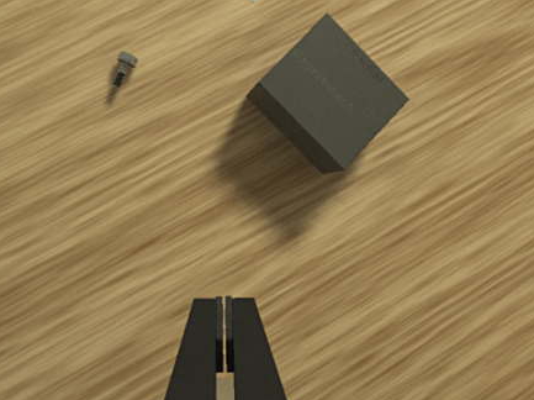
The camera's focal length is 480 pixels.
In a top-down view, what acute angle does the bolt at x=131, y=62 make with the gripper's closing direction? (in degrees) 68°
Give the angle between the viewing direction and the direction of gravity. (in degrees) 14°
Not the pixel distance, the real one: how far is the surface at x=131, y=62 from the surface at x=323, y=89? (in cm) 11.8 cm
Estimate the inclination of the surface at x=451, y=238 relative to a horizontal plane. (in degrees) 0°
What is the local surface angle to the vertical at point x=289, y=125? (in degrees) 1°
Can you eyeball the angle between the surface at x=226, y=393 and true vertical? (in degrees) 0°
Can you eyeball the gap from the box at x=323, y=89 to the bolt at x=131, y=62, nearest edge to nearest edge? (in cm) 7.2 cm
